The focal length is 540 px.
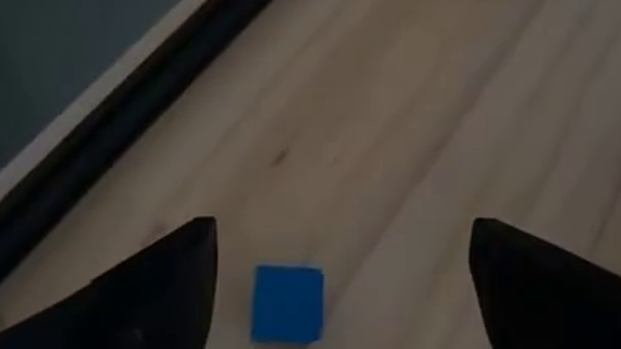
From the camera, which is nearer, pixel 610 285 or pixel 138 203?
pixel 610 285

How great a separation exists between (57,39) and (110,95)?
1057 millimetres

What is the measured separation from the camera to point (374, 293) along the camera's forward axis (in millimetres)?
257

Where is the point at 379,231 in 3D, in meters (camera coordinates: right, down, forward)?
(0.034, 0.028, 0.267)

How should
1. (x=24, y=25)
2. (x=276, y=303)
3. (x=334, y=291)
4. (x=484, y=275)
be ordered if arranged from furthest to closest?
(x=24, y=25) → (x=334, y=291) → (x=276, y=303) → (x=484, y=275)

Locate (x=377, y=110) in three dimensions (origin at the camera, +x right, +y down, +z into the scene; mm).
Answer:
(36, -35, 289)

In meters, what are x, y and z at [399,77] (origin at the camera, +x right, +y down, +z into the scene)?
(0.049, -0.054, 0.298)

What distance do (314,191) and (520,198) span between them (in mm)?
108

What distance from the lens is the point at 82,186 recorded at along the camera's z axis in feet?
0.831

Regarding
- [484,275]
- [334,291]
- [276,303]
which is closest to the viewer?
[484,275]

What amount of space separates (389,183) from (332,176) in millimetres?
29

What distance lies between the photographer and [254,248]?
25.7 cm

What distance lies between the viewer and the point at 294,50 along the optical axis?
296mm

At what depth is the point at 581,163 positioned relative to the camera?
0.292 meters

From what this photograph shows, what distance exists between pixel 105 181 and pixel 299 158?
9.6 cm

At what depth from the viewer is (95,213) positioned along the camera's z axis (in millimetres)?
255

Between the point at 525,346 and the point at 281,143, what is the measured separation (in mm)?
200

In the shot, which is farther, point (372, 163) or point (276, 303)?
point (372, 163)

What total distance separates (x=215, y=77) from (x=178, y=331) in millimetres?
220

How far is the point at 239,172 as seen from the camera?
270mm

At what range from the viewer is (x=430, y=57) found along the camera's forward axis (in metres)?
0.304

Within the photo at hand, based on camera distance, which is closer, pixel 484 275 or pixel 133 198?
pixel 484 275

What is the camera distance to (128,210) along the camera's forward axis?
0.257 m
